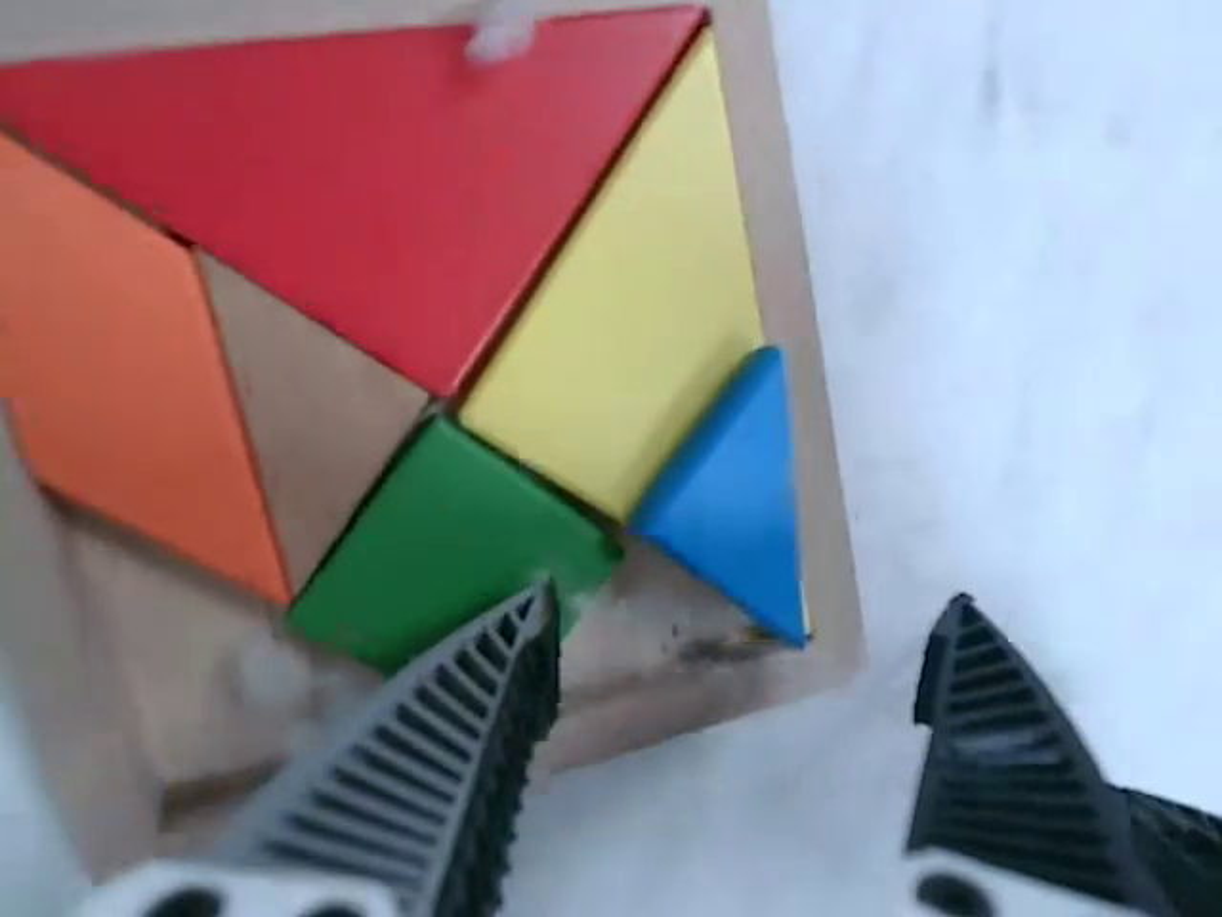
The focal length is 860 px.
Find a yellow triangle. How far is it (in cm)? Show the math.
Position in the image: (611, 363)
Edge pixels: (578, 223), (765, 343)
Span in pixels = sqrt((765 - 578)^2 + (343 - 223)^2) = 222 px
True span: about 3.4 cm
Distance = focal length * true span / span in pixels = 860 * 3.4 / 222 = 13.2 cm
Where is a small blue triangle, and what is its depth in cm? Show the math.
Position in the image: (736, 499)
Edge pixels: (636, 508), (796, 495)
Span in pixels = sqrt((796 - 636)^2 + (508 - 495)^2) = 161 px
True span: about 2.5 cm
Distance = focal length * true span / span in pixels = 860 * 2.5 / 161 = 13.4 cm
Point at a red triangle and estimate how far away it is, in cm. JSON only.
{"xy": [382, 172], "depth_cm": 11.7}
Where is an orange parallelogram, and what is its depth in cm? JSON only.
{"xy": [113, 363], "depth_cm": 11.1}
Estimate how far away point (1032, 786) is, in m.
0.088
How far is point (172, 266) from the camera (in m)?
0.112
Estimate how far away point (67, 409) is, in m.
0.111
